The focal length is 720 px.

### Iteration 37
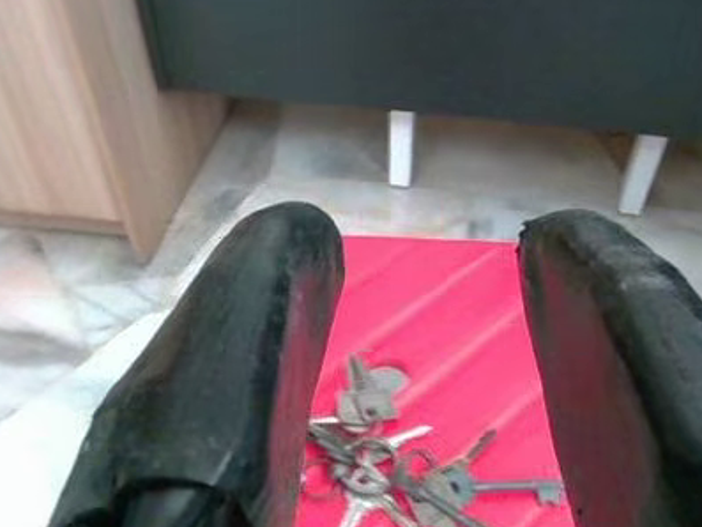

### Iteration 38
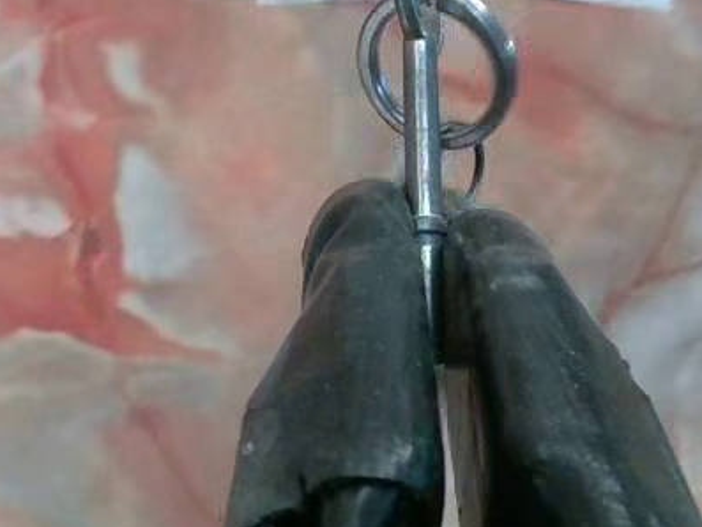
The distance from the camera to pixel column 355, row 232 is 82 mm.
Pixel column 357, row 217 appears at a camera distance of 86 mm.
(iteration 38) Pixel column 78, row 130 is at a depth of 161 mm.
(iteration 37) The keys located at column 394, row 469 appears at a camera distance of 379 mm.
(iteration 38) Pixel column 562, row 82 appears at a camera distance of 153 mm.
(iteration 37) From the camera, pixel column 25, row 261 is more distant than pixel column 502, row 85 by 163 mm.
